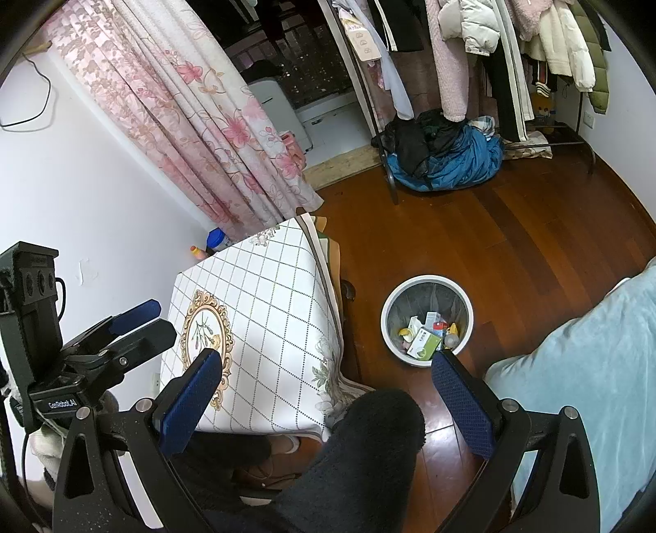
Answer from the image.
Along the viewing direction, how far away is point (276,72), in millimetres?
The depth is 1263 mm.
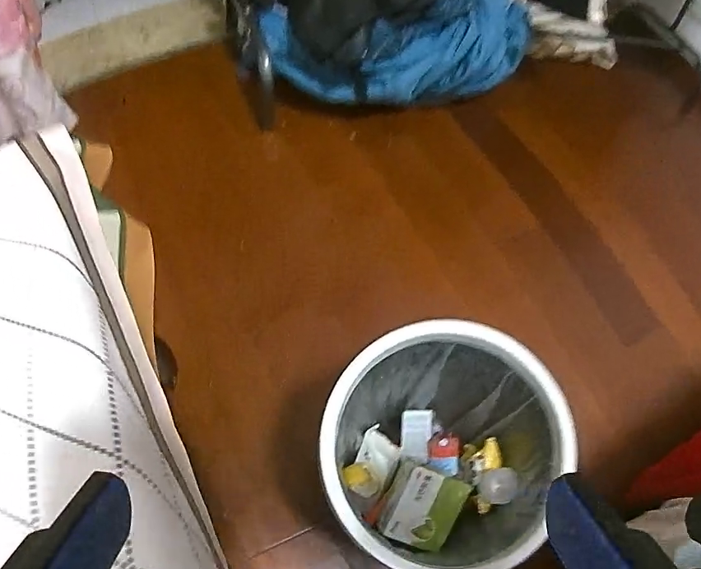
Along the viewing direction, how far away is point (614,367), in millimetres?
The depth is 793 mm.
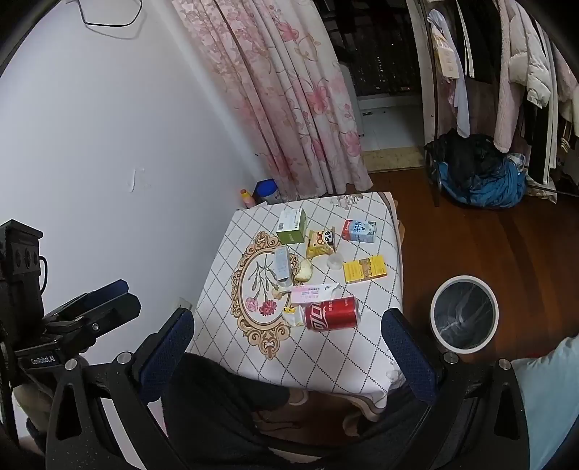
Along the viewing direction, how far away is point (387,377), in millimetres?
The depth is 358 mm.
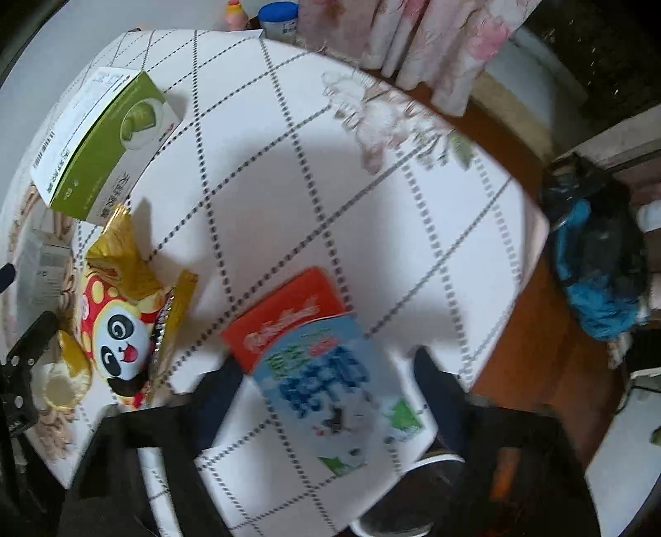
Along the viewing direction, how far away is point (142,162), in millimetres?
The depth is 135 mm.
